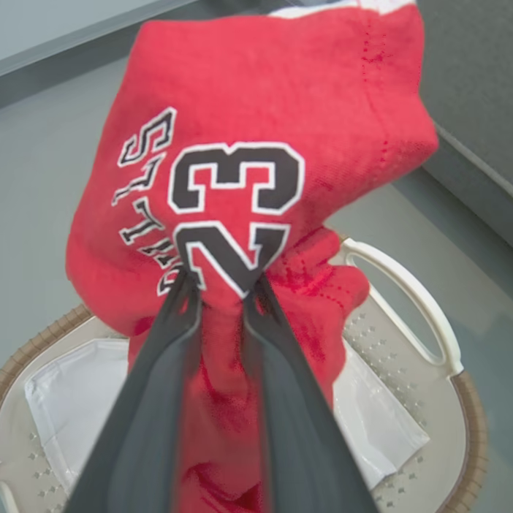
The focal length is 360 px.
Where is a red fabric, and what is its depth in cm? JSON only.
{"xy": [286, 92], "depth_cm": 9.0}
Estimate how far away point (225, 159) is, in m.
0.084
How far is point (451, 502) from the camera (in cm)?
20.6
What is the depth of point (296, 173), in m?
0.082
